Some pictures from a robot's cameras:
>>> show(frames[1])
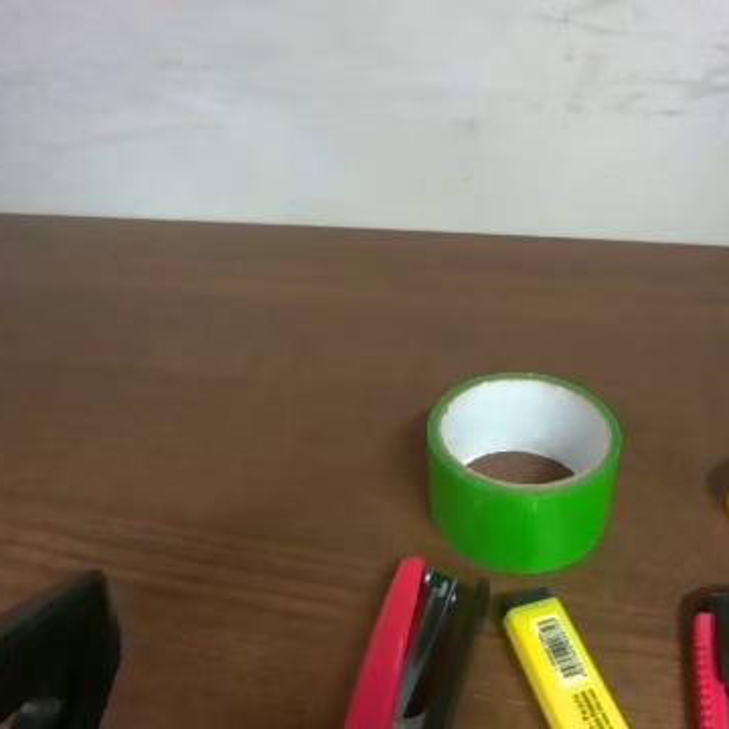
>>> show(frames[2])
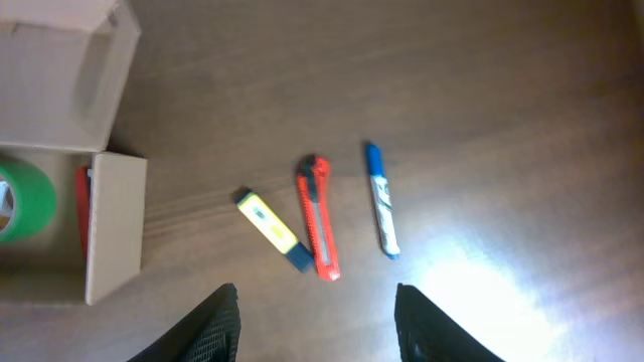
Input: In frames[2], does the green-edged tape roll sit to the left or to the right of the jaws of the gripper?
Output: left
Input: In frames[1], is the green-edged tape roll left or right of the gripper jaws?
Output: right
